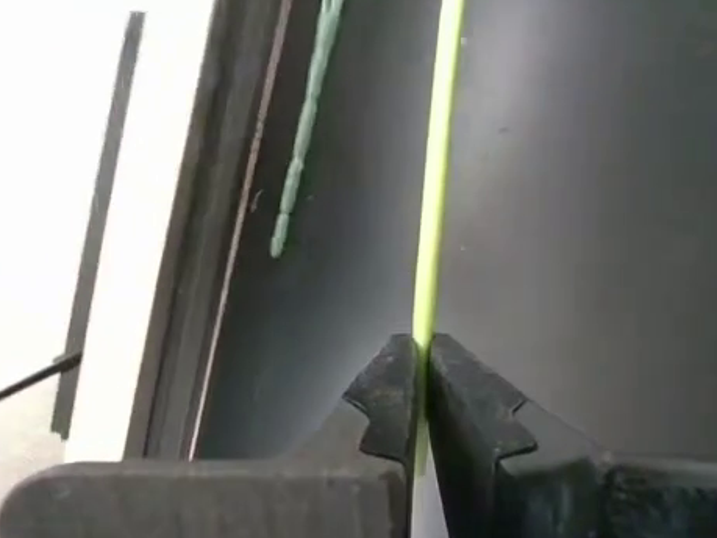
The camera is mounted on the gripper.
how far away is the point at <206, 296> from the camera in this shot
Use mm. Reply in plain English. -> Its depth is about 179 millimetres.
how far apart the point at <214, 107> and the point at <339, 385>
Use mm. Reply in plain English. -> ~108 millimetres
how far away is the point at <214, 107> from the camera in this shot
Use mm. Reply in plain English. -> Approximately 165 millimetres.
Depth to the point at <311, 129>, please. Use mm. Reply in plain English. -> Roughly 180 millimetres from the viewpoint.
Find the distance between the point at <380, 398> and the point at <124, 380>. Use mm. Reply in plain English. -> Around 127 millimetres.
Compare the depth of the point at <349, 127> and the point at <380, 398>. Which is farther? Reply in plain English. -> Farther: the point at <349, 127>
